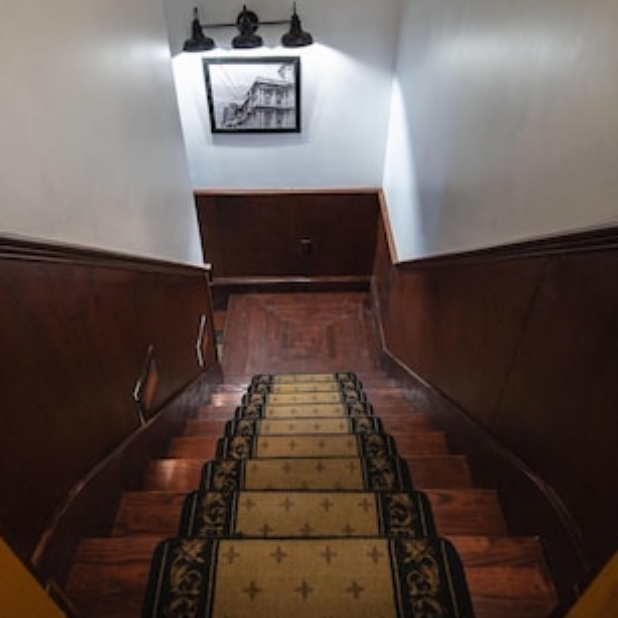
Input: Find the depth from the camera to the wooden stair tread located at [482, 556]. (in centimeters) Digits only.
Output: 110.4
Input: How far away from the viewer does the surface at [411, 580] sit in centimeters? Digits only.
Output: 106.1
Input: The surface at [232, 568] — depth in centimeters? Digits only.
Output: 110.2
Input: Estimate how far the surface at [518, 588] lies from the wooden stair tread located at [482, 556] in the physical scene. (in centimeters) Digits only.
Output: 8.0
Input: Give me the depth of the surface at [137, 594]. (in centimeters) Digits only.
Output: 106.3
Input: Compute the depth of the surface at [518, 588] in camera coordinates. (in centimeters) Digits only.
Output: 104.5
